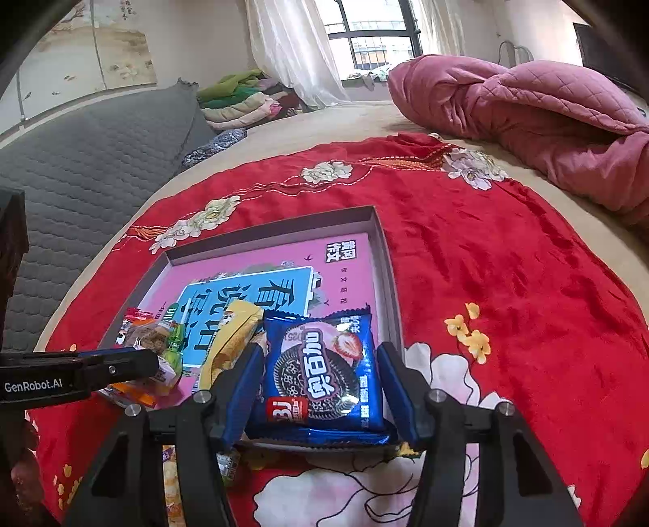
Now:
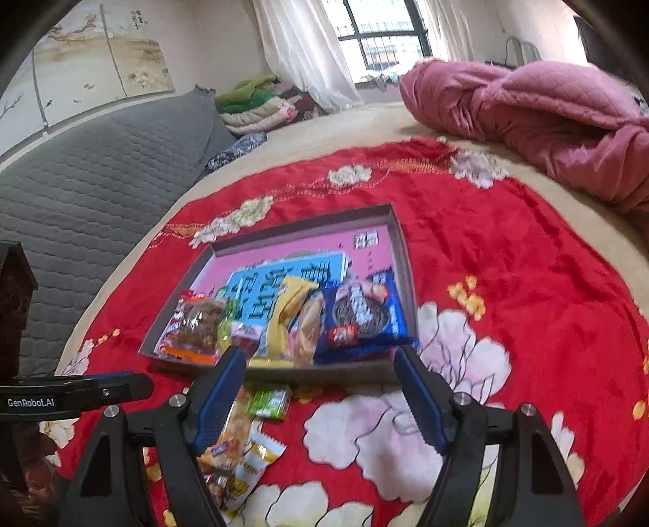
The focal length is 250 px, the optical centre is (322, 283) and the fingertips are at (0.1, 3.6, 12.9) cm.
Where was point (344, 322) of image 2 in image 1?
[290, 392]
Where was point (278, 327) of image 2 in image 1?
[212, 374]
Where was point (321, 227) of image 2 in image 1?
[288, 233]
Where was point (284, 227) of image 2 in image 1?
[247, 232]
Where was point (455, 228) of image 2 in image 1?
[452, 239]
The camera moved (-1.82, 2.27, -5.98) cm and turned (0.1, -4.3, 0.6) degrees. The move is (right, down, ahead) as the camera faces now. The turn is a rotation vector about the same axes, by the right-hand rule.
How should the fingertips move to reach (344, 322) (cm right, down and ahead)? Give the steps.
In image 1: (290, 392)
Lens distortion: small
With the camera's turn undone = (290, 392) rotated by (-0.1, 4.3, -0.6) degrees = (310, 392)
Shift in y = 392 − 322 = 70 px
Pixels from centre = 392 − 283 = 109 px
Depth = (focal length × move down − pixels from centre × move ahead) ÷ shift = (250 × 2.27 − 109 × (-5.98)) ÷ 70 = (567.5 − (-651.82)) ÷ 70 = 1219.32 ÷ 70 = 17.4 cm
Right of the camera = (x − centre x) × depth ÷ focal length = (344 − 322) × 17.4 ÷ 250 = 1.5 cm
Down from the camera = (y − centre y) × depth ÷ focal length = (322 − 283) × 17.4 ÷ 250 = 2.7 cm
From the fingertips = (right, down, depth) − fingertips = (1.5, 2.7, 17.4) − (0.1, 3.6, 12.9) = (1.4, -0.9, 4.5) cm
Between the fingers? no
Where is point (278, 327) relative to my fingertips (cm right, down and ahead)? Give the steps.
In image 1: (212, 374)
Lens distortion: too large to triangulate
Estimated depth ≈ 21.2 cm
Right of the camera = (x − centre x) × depth ÷ focal length = (278 − 322) × 21.2 ÷ 250 = -3.7 cm
Down from the camera = (y − centre y) × depth ÷ focal length = (327 − 283) × 21.2 ÷ 250 = 3.7 cm
From the fingertips = (right, down, depth) − fingertips = (-3.7, 3.7, 21.2) − (0.1, 3.6, 12.9) = (-3.8, 0.1, 8.3) cm
Between the fingers? no
